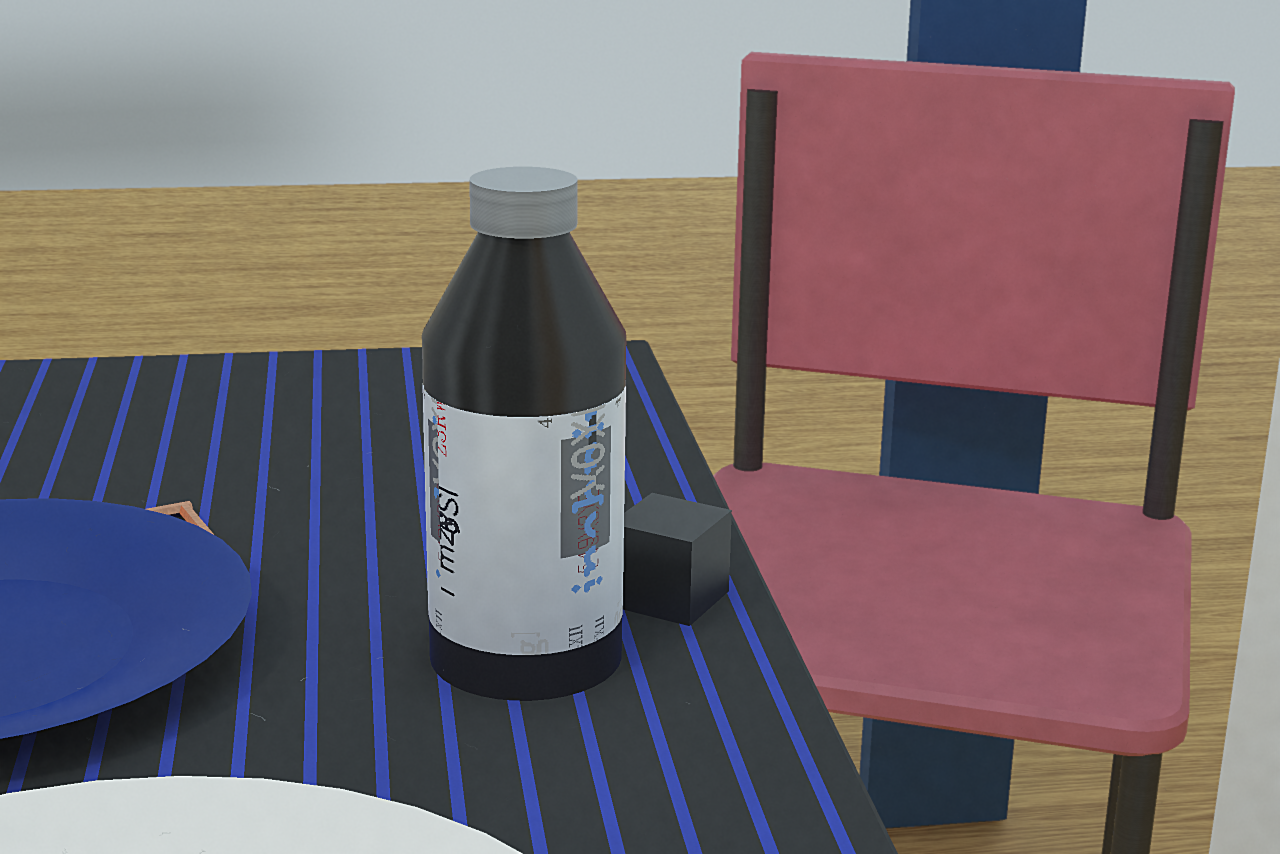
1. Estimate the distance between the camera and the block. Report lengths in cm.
around 59.9 cm
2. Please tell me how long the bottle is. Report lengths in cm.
around 15.4 cm
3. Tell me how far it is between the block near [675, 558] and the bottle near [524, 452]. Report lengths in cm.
around 8.8 cm
